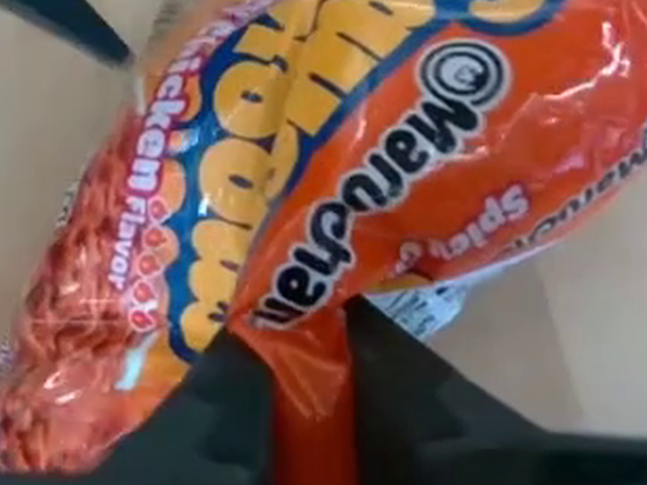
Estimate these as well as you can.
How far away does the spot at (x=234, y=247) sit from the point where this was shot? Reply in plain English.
Roughly 108 mm.

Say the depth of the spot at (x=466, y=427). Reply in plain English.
69 mm, roughly.

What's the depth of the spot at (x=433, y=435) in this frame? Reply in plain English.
Around 67 mm.

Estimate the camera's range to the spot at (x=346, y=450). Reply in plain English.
Around 83 mm.

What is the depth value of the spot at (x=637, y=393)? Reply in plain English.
140 mm from the camera.

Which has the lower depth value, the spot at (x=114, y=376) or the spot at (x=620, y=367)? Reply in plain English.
The spot at (x=114, y=376) sits closer.

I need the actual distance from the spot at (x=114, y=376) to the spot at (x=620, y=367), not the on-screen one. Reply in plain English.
My estimate is 95 mm.

